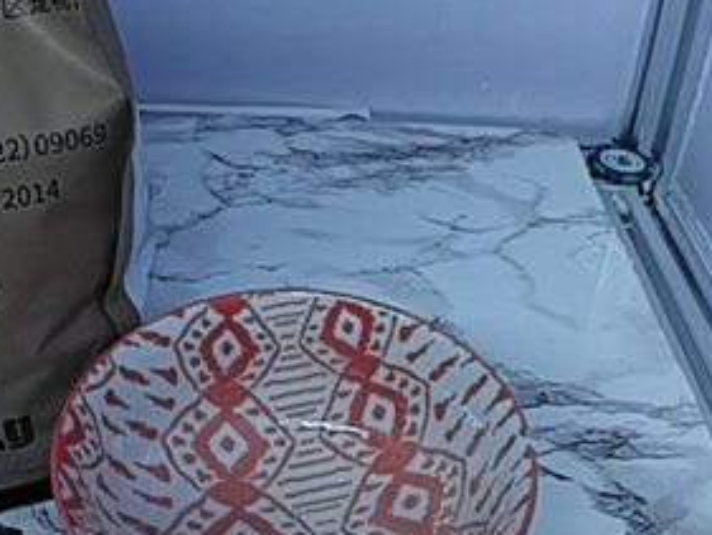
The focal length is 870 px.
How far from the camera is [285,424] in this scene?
0.266 m

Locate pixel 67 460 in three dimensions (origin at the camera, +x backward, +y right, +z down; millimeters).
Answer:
(-202, -70, 48)

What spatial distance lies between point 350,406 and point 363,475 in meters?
0.021

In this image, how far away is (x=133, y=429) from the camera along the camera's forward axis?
0.238 m

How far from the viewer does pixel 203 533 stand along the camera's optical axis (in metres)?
0.244

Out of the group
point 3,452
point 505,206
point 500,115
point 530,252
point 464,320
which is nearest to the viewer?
point 3,452

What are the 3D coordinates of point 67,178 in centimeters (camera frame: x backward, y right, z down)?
(-19.5, -6.7, -1.9)

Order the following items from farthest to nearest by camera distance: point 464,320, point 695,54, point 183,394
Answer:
point 695,54 → point 464,320 → point 183,394

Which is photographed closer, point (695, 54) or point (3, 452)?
point (3, 452)

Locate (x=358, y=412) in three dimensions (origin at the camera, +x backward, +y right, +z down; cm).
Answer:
(-26.7, 0.1, 4.4)

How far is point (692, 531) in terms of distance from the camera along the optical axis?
259mm

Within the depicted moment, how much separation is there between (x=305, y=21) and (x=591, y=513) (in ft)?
1.028

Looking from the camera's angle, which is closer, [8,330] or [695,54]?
[8,330]

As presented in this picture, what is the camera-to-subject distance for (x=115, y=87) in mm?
194

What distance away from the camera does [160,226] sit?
37.4 centimetres

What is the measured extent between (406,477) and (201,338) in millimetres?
73

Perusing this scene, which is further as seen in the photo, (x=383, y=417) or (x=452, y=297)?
(x=452, y=297)

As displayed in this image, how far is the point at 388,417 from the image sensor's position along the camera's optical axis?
10.43 inches

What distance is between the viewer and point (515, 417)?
0.228 meters

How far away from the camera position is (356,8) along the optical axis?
0.465m

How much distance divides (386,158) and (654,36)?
17.7 centimetres

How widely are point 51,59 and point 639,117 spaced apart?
38.5cm

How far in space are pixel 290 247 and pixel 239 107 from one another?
13.3 centimetres
